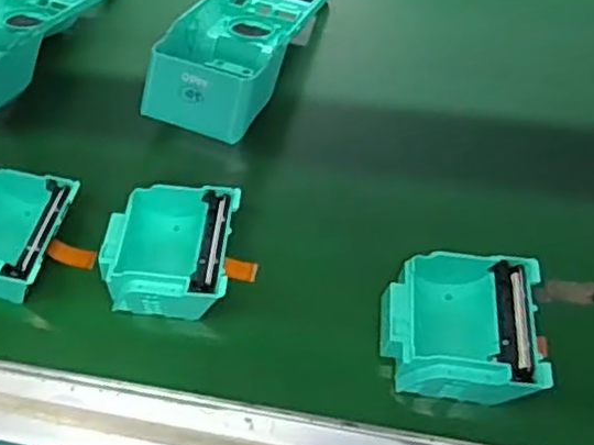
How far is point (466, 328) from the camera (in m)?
0.362
